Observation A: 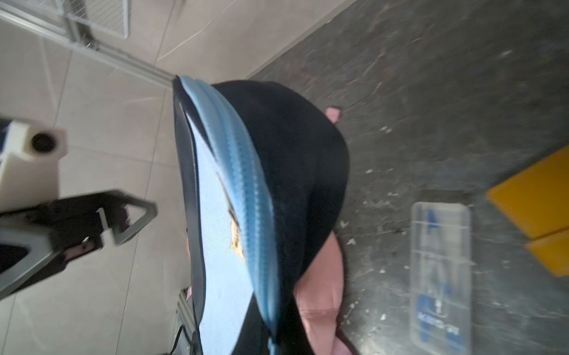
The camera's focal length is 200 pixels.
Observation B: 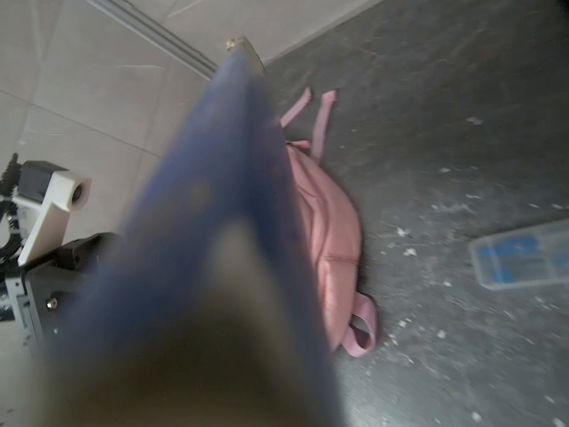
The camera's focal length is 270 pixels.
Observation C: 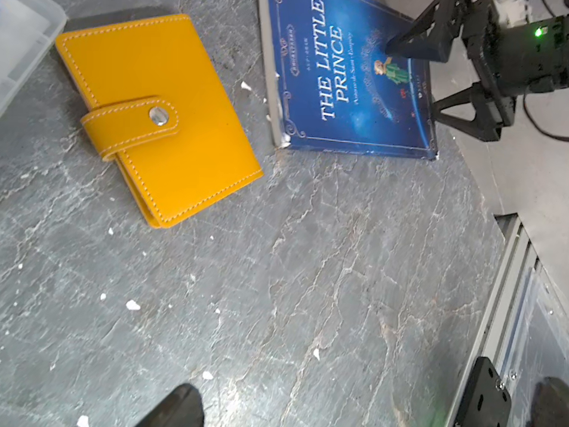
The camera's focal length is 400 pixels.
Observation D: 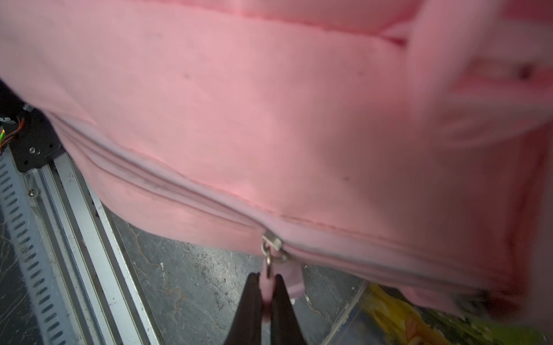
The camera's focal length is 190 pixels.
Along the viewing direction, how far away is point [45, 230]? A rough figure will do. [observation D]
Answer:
Somewhere near 0.26 m.
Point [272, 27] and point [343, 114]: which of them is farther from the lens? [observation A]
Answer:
Point [272, 27] is further away.
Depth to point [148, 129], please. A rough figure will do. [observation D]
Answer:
It's 0.06 m away.
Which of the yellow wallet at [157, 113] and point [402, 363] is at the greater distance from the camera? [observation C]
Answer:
Point [402, 363] is more distant.
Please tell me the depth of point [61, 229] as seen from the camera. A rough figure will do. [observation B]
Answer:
Its depth is about 0.25 m.
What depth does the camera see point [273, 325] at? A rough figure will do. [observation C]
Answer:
0.28 m or so.
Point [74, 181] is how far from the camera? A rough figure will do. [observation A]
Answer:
The depth is 0.60 m.
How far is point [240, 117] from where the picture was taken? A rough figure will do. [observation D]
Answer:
Roughly 0.06 m.
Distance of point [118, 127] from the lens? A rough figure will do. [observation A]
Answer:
Its depth is about 0.65 m.
